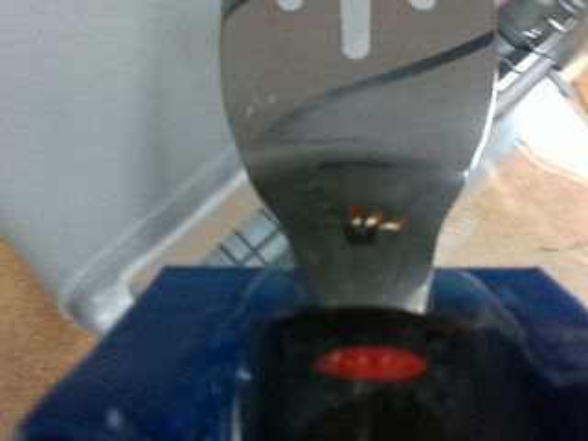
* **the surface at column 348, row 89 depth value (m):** 0.091
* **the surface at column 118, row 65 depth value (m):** 0.201
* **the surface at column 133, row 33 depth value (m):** 0.204
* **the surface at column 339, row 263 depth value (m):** 0.092
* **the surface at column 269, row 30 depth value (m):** 0.092
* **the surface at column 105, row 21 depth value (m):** 0.204
